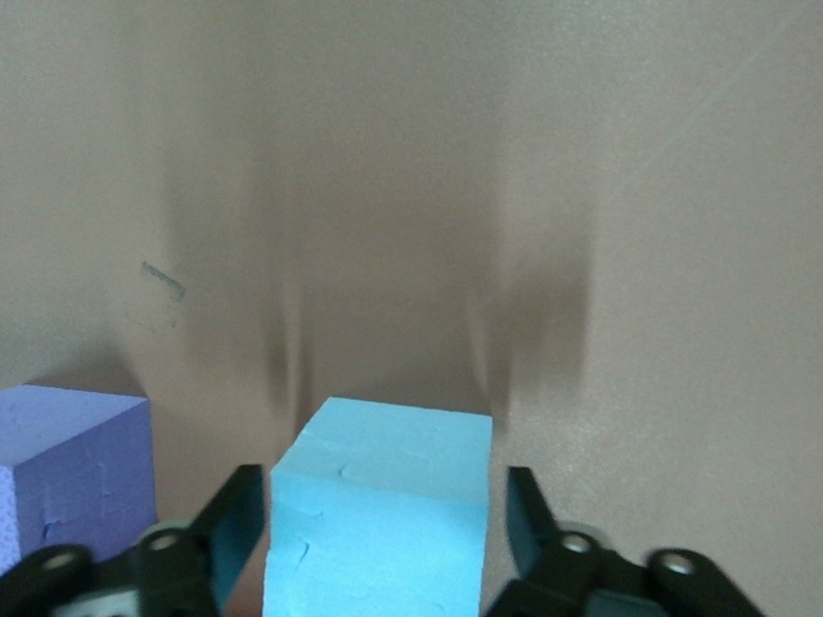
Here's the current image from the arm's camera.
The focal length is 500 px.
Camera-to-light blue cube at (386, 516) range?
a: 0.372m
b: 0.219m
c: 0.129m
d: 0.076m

c

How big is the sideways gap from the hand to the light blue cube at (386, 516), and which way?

0.003m right.

